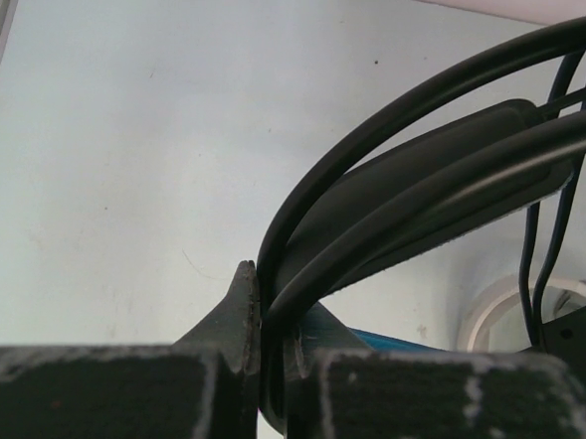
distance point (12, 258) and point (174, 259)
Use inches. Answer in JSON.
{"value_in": 6.3}
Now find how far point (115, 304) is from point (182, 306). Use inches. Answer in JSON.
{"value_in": 2.6}
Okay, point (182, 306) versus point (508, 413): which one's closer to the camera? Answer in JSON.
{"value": "point (508, 413)"}
